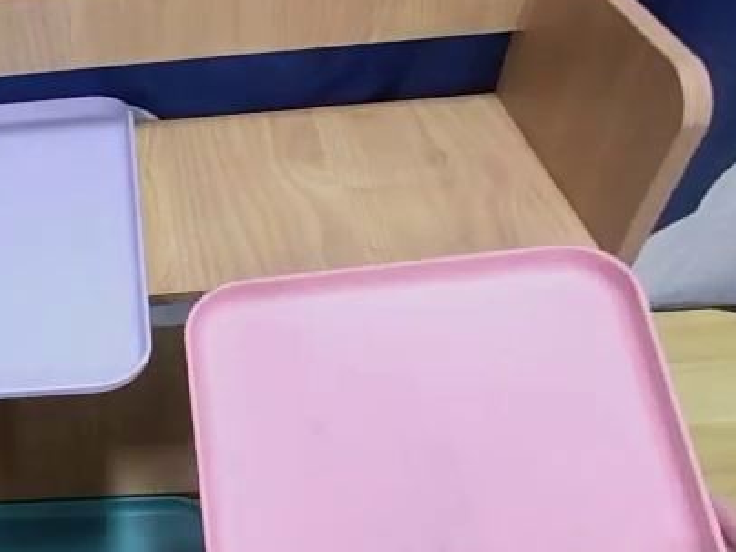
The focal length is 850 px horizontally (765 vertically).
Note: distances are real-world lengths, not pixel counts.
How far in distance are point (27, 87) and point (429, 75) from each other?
283 millimetres

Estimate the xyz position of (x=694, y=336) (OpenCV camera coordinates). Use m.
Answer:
(0.265, 0.061, 0.862)

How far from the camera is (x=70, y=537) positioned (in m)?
0.623

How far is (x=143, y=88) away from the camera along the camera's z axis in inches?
23.78

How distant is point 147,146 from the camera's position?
0.598 metres

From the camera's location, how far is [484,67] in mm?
663

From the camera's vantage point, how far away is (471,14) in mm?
602

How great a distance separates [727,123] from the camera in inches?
29.23

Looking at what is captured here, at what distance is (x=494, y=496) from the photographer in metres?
0.440

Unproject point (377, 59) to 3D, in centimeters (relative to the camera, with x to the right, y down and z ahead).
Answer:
(0.4, -16.7, 63.7)

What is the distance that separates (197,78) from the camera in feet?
2.012

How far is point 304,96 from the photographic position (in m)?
0.644

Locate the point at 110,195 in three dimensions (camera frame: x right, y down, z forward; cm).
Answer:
(-15.9, -5.9, 53.2)
